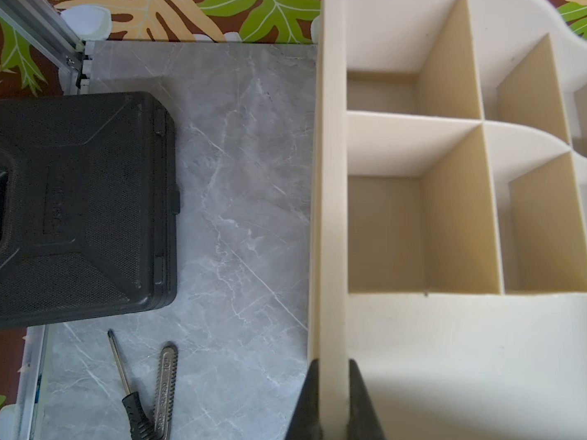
What's the lateral misalignment of the black plastic case at pixel [75, 158] relative to the jaws? Reply in plain English. Answer: For the black plastic case at pixel [75, 158]: 273mm to the left.
Is the target, the screwdriver at pixel [141, 428], left or right of where the fingers are? Answer in a sentence. Answer: For the screwdriver at pixel [141, 428], it's left.
The screwdriver at pixel [141, 428] — depth? Tell me briefly. Answer: 290mm.
Camera frame question: should the TCP go up or down to point at the screwdriver at pixel [141, 428]? Answer in a sentence. Answer: Go down.
What vertical offset, in the gripper frame, lies between the black plastic case at pixel [75, 158] and the gripper's approach axis? Answer in a sentence. Answer: Offset is 10mm up.
